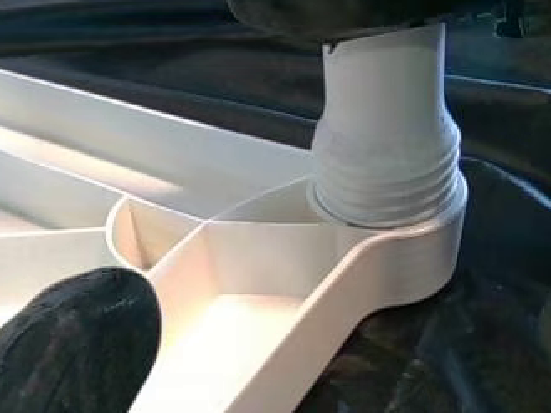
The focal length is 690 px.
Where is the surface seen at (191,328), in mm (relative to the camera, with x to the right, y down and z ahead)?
(-27, 39, 214)

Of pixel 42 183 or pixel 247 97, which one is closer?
pixel 42 183

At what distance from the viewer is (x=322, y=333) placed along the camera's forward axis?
0.195 metres

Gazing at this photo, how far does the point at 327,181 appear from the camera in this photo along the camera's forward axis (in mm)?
217

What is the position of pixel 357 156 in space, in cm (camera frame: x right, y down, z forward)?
(2.5, -1.5, 20.8)

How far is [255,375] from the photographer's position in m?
0.172

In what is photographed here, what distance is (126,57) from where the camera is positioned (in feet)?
1.366

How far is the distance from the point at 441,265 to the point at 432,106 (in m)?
0.053

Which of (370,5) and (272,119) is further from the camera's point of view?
(272,119)

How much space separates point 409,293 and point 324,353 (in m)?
0.038

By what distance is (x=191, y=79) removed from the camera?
1.241 ft

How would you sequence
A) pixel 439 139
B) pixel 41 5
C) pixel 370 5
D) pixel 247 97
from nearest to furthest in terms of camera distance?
pixel 370 5 < pixel 439 139 < pixel 247 97 < pixel 41 5

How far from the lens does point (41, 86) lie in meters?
0.314

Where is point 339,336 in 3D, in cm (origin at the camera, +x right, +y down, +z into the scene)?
(1.9, 4.0, 20.4)

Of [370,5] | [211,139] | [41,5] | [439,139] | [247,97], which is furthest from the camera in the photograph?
[41,5]

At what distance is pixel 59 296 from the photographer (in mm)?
82

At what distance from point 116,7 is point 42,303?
1.370 feet

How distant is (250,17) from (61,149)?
0.582 feet

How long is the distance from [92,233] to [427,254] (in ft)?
0.377

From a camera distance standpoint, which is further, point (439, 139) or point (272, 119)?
point (272, 119)

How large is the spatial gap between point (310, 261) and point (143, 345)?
130 mm

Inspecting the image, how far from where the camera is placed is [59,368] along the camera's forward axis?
0.071m

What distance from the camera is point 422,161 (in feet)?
0.674
